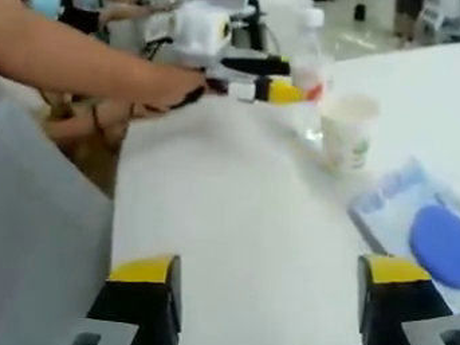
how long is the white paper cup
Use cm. About 9.1 cm
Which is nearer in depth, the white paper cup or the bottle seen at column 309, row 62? The white paper cup
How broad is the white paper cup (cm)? About 5.3 cm
